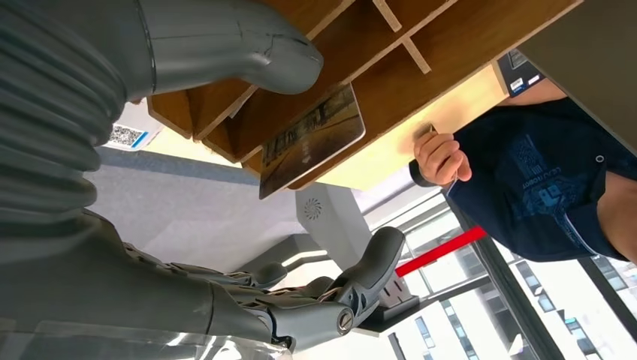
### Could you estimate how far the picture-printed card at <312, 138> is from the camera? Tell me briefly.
From the lens, the picture-printed card at <312, 138> is about 5.2 inches away.

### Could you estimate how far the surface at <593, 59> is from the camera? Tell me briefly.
From the lens, the surface at <593, 59> is about 7.1 inches away.

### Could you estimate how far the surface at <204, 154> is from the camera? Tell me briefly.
From the lens, the surface at <204, 154> is about 13.0 inches away.

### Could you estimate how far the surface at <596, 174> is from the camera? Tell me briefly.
From the lens, the surface at <596, 174> is about 21.8 inches away.

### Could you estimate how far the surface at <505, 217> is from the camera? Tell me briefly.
From the lens, the surface at <505, 217> is about 25.8 inches away.

